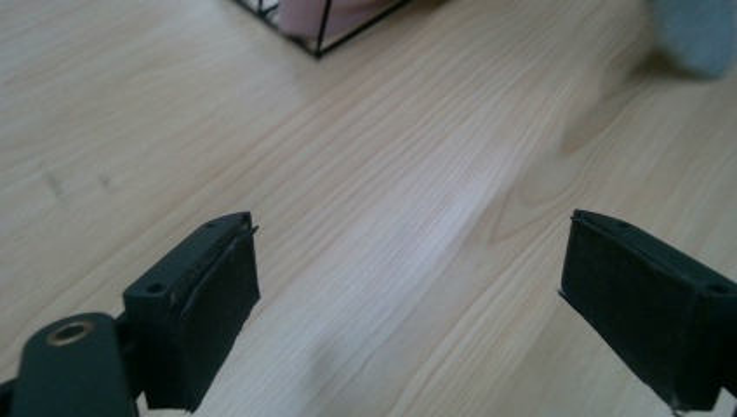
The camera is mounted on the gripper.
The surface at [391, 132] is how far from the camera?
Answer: About 0.218 meters from the camera.
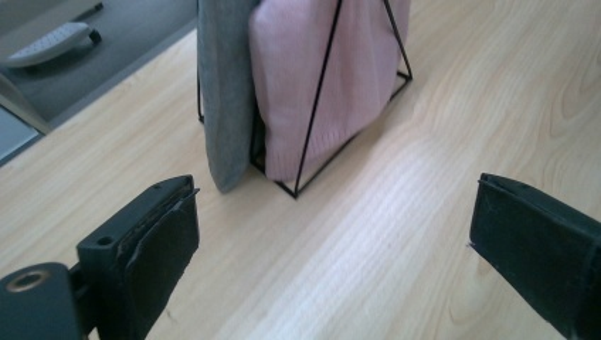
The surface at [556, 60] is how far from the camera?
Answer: About 0.331 meters from the camera.
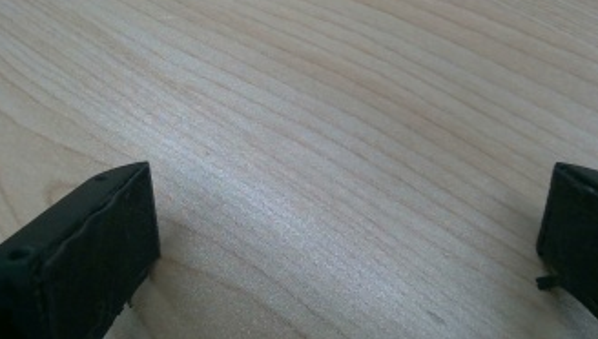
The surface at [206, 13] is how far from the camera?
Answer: About 0.129 meters from the camera.
